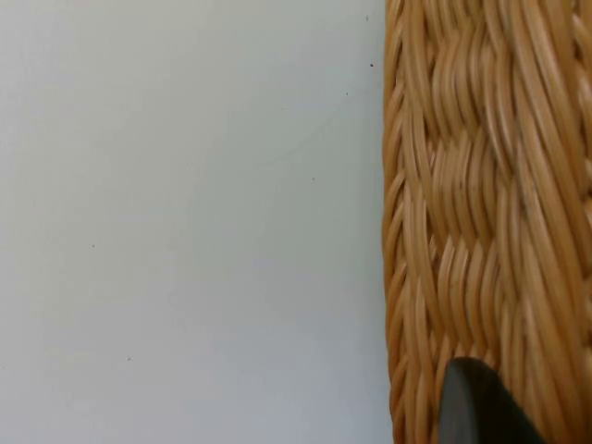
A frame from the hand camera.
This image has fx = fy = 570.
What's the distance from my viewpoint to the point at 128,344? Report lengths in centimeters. Roughly 25.2 centimeters
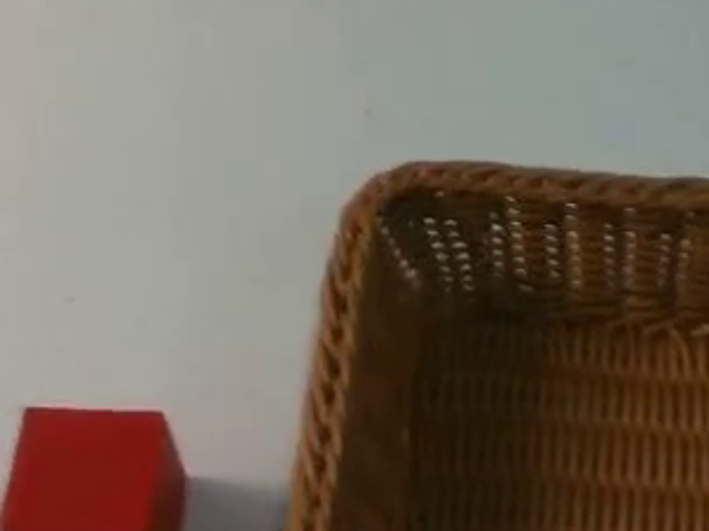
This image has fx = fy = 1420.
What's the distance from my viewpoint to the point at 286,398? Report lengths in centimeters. Roughly 56.7 centimeters
